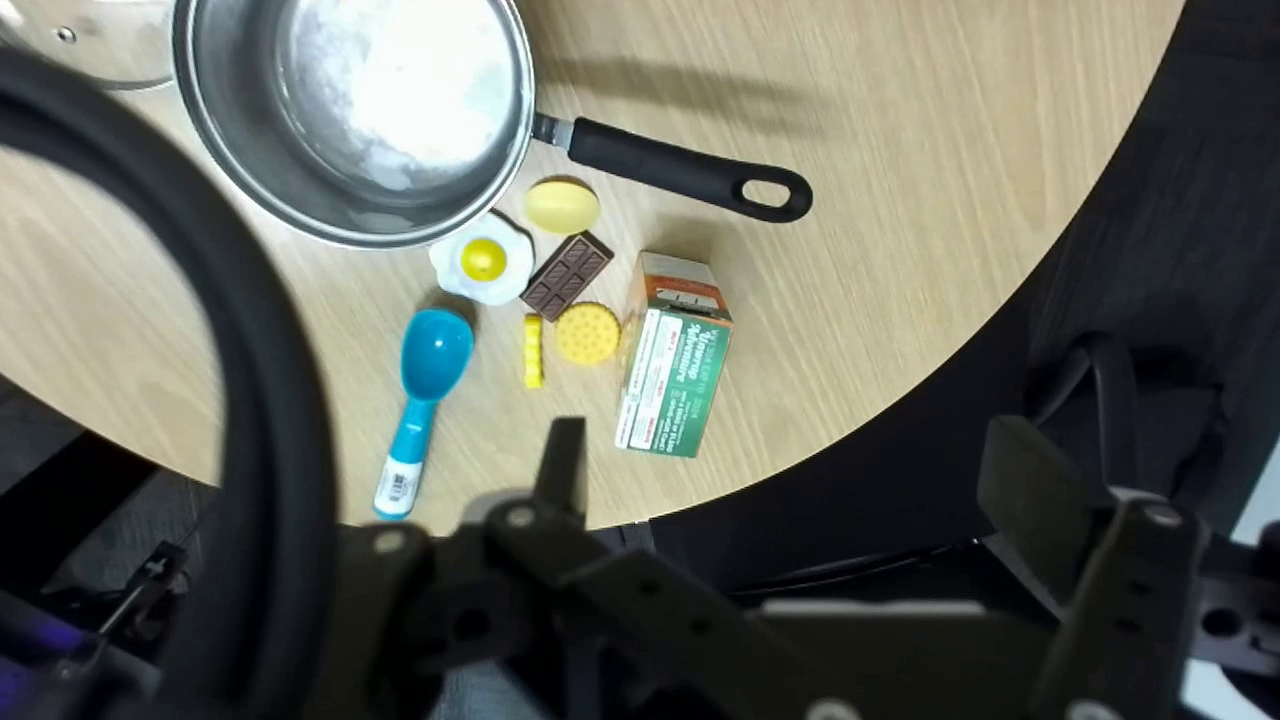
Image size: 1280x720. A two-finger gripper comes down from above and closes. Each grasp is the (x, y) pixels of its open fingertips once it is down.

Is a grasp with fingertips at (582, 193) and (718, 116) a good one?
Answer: Yes

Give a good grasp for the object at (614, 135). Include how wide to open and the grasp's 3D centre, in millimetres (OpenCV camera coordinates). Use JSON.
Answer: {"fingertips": [[676, 207], [702, 125]], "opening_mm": 45, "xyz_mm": [23, -105, 397]}

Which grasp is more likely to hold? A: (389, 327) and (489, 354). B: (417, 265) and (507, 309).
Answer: A

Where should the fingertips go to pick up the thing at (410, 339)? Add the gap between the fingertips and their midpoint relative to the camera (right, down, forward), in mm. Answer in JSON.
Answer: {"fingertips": [[392, 330], [487, 354]], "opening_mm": 67, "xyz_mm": [-146, -13, 521]}

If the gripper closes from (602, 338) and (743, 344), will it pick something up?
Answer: Yes

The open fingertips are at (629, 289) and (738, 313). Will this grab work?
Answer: Yes

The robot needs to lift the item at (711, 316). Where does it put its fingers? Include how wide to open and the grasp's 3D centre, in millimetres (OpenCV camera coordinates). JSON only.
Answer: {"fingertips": [[597, 349], [736, 373]], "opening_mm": 88, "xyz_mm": [13, 0, 447]}

